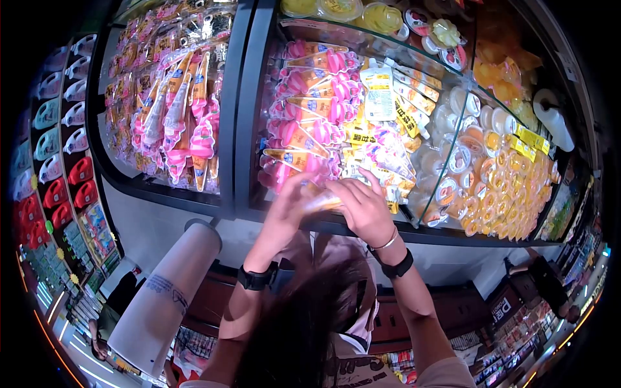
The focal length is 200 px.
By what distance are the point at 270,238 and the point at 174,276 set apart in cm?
17.1

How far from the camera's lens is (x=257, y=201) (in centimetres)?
42.7

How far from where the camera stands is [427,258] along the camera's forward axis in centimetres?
151.4

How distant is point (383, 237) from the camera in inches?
11.97

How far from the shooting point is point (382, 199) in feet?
1.018

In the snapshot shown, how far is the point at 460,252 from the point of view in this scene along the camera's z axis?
155.5 cm

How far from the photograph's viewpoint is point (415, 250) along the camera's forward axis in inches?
54.10

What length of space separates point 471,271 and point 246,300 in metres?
2.870

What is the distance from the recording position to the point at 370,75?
1.146ft

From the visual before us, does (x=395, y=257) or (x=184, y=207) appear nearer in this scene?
(x=395, y=257)

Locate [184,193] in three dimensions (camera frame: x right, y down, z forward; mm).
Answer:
(-297, -9, 397)

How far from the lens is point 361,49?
367 mm

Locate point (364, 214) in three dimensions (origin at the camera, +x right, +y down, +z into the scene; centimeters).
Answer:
(8.0, 2.5, 29.4)

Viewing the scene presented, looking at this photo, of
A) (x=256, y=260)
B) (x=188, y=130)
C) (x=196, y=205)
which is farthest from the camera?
(x=196, y=205)

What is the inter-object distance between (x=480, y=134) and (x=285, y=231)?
0.464 m

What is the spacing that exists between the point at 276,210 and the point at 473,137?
440mm

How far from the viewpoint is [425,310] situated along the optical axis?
0.297 metres

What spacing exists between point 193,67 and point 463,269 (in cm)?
284.1

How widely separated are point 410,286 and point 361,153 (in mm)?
320

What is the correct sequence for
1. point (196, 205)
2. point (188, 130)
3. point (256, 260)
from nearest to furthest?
point (256, 260) → point (188, 130) → point (196, 205)

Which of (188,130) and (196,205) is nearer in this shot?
(188,130)

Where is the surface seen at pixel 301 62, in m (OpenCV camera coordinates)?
(-0.023, -0.298, 0.366)
